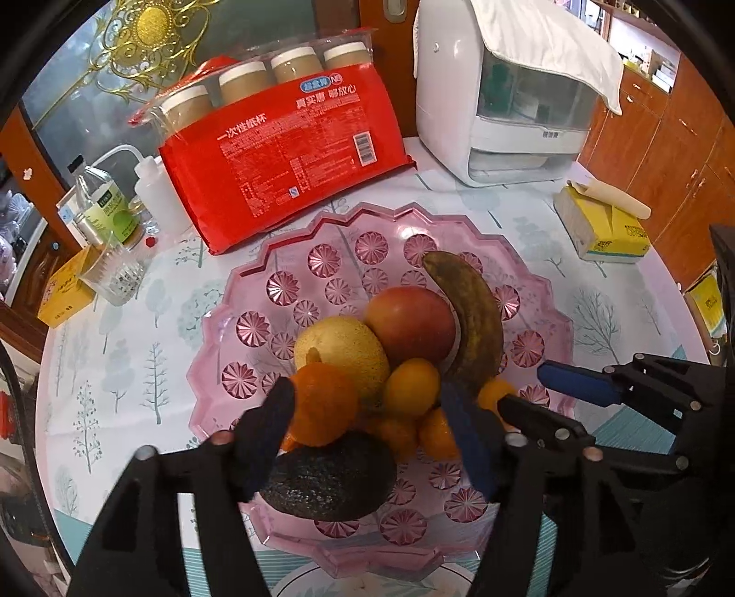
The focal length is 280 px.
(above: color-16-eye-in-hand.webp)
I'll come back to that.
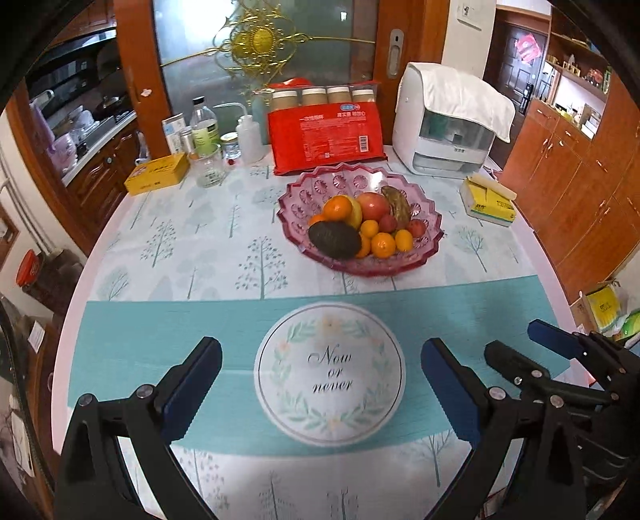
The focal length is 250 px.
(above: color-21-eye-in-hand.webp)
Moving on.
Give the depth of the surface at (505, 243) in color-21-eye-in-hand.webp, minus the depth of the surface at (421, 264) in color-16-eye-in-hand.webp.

21.9 centimetres

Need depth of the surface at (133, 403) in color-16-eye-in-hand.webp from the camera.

roughly 22.4 centimetres

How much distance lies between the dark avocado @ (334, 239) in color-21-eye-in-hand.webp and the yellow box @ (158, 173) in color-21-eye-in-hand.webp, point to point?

roughly 52.1 centimetres

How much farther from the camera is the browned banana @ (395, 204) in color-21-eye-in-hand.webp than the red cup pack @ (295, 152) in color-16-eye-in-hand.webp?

15.2 centimetres

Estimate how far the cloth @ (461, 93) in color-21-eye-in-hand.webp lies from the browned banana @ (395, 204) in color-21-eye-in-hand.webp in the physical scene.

roughly 32.8 centimetres

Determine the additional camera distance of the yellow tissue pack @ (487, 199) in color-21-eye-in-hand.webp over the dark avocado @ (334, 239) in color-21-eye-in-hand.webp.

roughly 11.5 centimetres

